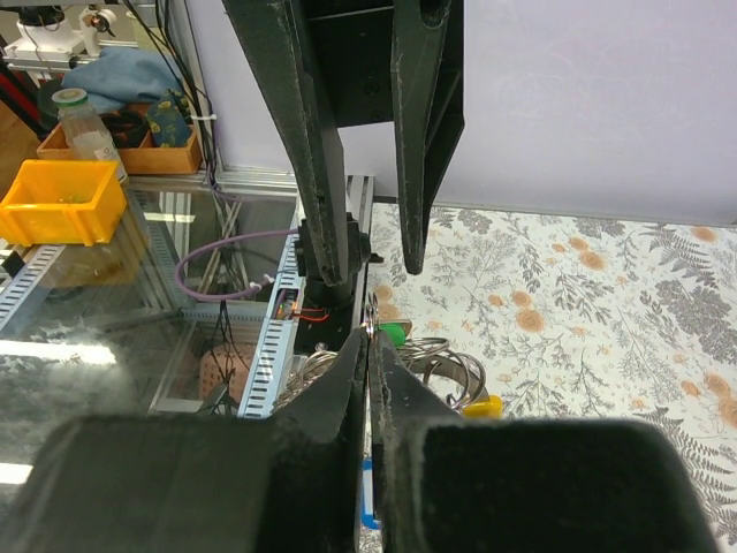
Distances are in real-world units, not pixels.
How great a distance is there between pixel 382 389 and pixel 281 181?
786 millimetres

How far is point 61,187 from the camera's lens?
28.33 inches

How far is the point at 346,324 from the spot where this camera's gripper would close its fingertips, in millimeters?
455

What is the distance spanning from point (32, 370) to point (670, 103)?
98.3 centimetres

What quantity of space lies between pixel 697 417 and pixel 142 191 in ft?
2.947

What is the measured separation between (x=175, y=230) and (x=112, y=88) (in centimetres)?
37.3

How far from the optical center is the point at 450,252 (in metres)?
0.716

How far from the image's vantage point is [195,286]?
0.650m

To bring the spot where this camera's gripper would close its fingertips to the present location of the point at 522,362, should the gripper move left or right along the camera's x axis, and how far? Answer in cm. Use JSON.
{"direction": "right", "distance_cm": 19.4}

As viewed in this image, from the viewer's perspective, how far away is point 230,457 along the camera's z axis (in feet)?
0.107

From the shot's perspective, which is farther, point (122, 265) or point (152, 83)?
point (152, 83)

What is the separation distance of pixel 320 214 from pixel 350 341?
0.146ft

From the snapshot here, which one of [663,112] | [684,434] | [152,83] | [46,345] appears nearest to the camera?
[684,434]

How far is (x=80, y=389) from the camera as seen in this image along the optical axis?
527 mm

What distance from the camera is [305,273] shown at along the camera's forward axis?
1.838 feet

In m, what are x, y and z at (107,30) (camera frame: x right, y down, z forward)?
(-0.657, -0.623, 1.104)

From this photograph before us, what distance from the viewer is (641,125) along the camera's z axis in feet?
2.417

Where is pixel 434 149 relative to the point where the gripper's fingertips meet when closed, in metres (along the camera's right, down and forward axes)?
(0.025, -0.071, 0.029)

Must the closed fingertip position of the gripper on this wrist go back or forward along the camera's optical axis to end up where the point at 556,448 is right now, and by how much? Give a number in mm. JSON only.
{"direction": "back", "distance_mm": 117}

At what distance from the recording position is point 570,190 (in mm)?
836

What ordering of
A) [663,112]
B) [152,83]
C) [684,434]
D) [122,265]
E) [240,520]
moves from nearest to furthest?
[240,520] < [684,434] < [122,265] < [663,112] < [152,83]

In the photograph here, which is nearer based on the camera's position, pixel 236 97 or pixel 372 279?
pixel 372 279

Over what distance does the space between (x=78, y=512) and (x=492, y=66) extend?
768 mm

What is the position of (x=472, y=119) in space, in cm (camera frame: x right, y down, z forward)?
(16.7, -27.1, 74.8)

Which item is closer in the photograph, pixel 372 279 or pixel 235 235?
pixel 372 279

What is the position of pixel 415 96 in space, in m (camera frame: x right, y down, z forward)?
(0.013, -0.056, 0.136)

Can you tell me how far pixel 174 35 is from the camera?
656mm
